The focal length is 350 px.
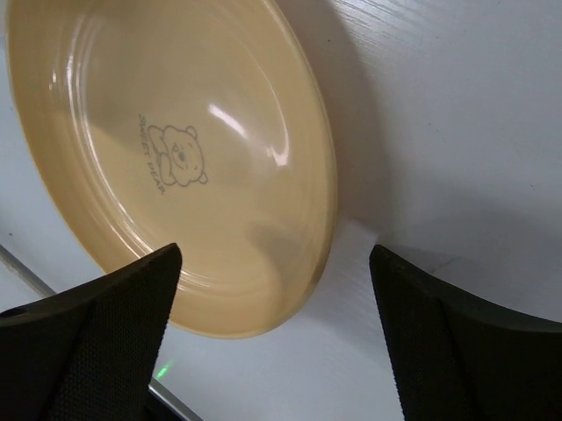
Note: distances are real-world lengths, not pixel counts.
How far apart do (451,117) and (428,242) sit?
0.160 feet

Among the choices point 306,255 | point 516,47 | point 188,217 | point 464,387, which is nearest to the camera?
point 464,387

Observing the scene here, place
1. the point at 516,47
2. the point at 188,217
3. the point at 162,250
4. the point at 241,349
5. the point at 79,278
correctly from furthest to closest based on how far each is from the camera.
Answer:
the point at 79,278, the point at 241,349, the point at 188,217, the point at 162,250, the point at 516,47

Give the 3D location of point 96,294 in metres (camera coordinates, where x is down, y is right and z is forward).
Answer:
(0.022, -0.050, 0.089)

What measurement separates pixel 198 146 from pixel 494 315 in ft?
0.46

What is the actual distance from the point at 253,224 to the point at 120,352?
0.09 m

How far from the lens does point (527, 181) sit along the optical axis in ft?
0.36

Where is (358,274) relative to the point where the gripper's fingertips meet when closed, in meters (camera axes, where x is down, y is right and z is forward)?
(0.011, 0.038, 0.008)

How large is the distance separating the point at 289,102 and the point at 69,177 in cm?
17.0

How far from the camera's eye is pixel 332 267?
0.16 m

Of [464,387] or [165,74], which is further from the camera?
[165,74]

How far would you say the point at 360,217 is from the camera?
144mm

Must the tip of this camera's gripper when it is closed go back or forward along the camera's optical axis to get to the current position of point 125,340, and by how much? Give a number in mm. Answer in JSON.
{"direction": "back", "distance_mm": 51}

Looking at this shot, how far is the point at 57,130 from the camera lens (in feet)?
0.69

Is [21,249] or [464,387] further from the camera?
[21,249]

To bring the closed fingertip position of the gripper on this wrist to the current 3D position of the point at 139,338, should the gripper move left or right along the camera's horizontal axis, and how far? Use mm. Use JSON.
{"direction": "left", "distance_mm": 41}

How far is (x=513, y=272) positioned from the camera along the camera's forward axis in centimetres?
12.3

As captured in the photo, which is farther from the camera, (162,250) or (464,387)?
(162,250)

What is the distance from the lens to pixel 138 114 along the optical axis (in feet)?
0.60

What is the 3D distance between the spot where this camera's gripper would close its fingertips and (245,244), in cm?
3.5

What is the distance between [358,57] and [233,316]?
5.79 inches

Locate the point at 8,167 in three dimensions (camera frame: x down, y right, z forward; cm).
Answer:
(-3.5, -24.0, 29.1)

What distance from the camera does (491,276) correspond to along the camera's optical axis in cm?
12.8

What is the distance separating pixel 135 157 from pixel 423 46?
0.16m

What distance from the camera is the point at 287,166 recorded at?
147mm

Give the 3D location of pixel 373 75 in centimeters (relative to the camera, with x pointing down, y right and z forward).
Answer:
(-4.6, 3.0, 11.9)

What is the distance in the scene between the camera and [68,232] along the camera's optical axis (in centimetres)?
28.5
